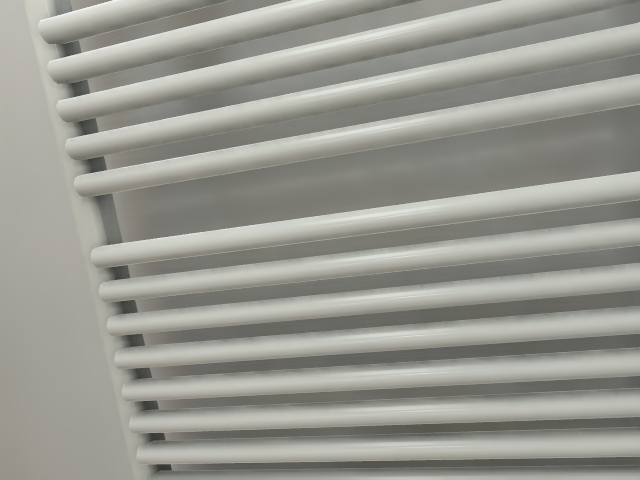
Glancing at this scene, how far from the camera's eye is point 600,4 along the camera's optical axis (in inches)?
11.29

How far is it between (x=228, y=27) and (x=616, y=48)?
1.003ft

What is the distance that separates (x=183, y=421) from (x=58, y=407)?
0.294m

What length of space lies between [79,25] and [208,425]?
405mm

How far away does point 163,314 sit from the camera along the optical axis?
1.276ft

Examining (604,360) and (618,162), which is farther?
(618,162)

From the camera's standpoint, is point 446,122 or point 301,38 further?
point 301,38

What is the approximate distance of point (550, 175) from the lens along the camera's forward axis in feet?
1.329

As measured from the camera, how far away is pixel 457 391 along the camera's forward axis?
1.500 ft

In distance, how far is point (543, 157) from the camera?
15.90 inches

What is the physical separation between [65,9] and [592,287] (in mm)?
550

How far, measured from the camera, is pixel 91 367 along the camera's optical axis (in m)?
0.541

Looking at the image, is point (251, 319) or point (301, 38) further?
point (301, 38)

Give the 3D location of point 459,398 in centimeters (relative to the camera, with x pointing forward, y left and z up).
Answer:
(35.6, -12.9, -14.7)

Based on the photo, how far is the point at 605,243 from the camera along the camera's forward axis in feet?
1.008

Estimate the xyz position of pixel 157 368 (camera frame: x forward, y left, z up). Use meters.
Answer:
(0.523, 0.221, -0.174)

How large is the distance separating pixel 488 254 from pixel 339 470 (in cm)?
26.2

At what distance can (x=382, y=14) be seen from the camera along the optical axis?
40.9 cm

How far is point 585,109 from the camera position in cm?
29.9

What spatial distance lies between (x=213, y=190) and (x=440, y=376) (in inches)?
12.83

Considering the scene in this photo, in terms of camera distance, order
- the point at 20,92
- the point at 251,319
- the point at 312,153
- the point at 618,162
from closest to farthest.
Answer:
the point at 312,153, the point at 251,319, the point at 618,162, the point at 20,92

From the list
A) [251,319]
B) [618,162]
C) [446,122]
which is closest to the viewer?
[446,122]

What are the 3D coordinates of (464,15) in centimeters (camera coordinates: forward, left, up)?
(30.0, -11.2, 17.5)
